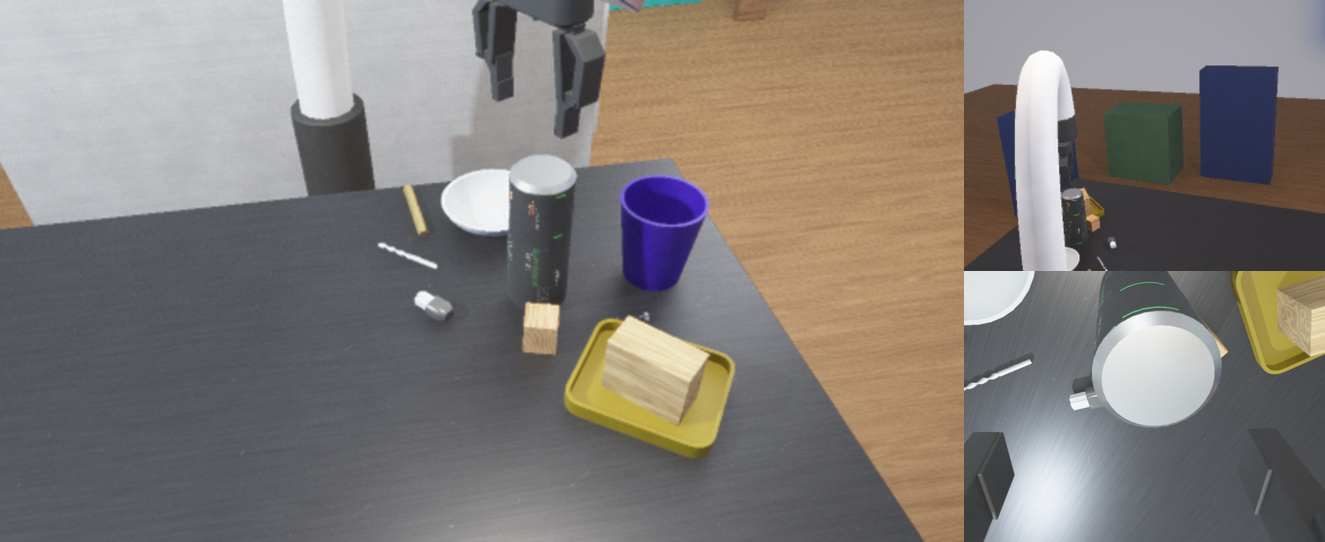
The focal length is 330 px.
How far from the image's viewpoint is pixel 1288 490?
7.2 centimetres

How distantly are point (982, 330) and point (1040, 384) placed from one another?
60mm

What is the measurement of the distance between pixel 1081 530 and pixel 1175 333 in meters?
0.331

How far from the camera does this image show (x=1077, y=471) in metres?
0.334

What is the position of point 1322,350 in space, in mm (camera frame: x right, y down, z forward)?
(118, -37, 220)

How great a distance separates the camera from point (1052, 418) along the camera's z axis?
0.296 m

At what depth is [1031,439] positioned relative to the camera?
1.006 ft

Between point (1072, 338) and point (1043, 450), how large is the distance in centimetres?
12.0

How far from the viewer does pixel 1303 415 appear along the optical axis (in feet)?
1.048

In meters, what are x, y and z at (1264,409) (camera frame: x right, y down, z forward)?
(0.113, 0.003, 0.311)

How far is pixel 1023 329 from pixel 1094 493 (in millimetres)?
191

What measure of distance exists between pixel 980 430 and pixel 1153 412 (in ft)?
0.727

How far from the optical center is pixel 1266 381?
294 mm

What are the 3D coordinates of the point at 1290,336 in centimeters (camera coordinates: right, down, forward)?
(10.8, -5.2, 24.3)

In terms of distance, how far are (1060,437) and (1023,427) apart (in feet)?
0.112

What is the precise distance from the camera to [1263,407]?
310mm

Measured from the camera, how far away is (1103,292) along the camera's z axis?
7.29 inches

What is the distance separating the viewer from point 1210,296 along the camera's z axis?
0.248 metres
